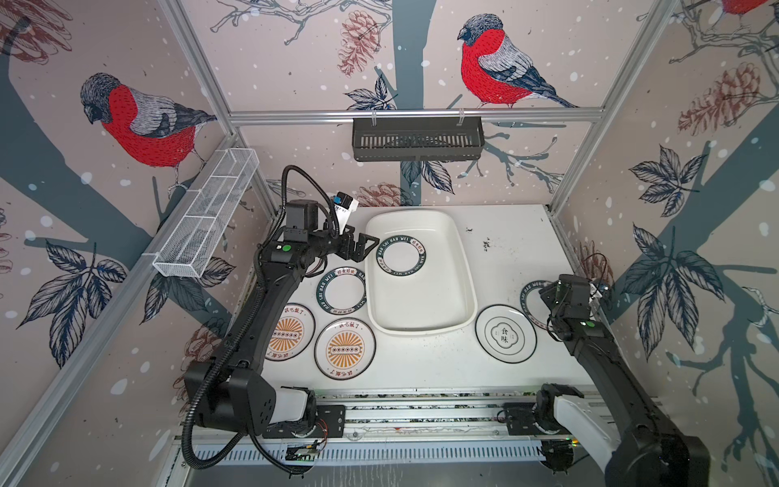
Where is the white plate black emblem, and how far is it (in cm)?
(506, 333), 88.6 cm
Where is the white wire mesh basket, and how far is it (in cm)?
(194, 239), 73.8 cm
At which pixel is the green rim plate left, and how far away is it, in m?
(341, 291), 1.009 m
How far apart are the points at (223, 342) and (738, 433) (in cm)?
97.9
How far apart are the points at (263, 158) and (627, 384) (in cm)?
116.7
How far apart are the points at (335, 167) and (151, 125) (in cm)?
55.0
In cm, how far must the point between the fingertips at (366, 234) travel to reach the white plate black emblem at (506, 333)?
51.7
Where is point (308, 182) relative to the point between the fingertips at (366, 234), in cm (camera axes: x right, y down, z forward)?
-11.6, -11.7, -11.8
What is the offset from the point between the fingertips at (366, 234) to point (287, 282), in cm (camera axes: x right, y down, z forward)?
-11.0, 8.3, -25.9
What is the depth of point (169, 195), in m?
0.740
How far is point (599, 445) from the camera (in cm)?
49.6
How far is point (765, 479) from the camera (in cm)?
55.4
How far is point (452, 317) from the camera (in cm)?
92.3
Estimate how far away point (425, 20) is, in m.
0.782
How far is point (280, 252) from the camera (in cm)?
54.6
